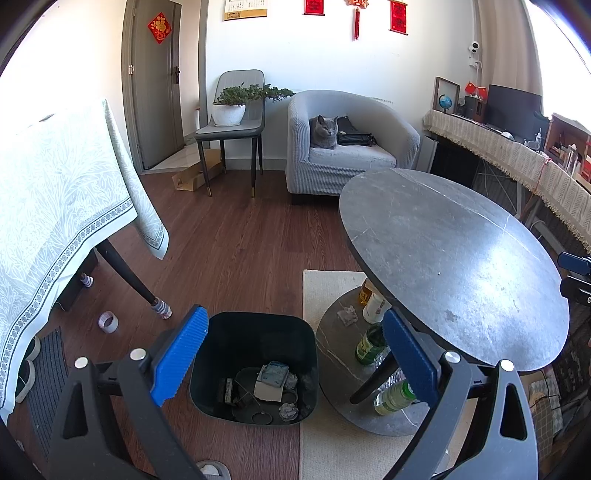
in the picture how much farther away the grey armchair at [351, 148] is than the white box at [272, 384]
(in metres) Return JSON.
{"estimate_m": 0.618}
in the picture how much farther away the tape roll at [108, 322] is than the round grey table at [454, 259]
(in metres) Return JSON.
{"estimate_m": 0.385}
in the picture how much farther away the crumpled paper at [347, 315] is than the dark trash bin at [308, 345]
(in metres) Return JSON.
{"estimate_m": 0.180}
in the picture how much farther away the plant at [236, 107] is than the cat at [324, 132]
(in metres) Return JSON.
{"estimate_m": 0.158}
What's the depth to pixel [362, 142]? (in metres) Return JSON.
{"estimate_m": 1.196}
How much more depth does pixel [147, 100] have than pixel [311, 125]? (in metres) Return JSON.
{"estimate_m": 0.536}
